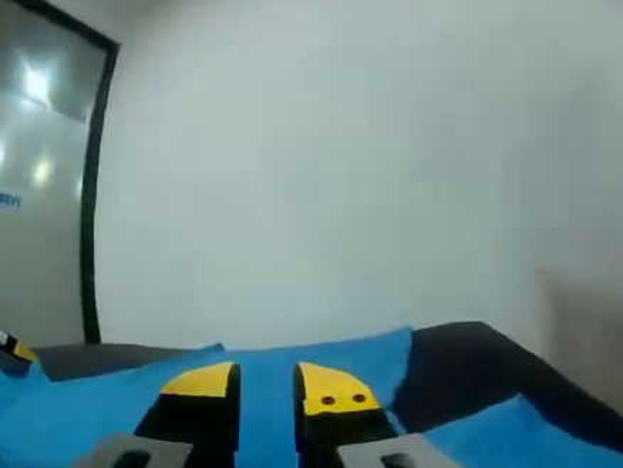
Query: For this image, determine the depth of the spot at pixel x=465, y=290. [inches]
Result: 22.5 in
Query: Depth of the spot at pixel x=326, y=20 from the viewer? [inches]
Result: 29.8 in
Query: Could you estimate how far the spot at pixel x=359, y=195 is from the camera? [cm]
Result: 67.4 cm
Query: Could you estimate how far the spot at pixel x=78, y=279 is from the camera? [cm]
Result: 94.0 cm
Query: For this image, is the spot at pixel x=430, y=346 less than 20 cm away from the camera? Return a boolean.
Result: false
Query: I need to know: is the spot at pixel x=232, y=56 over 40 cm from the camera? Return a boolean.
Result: true
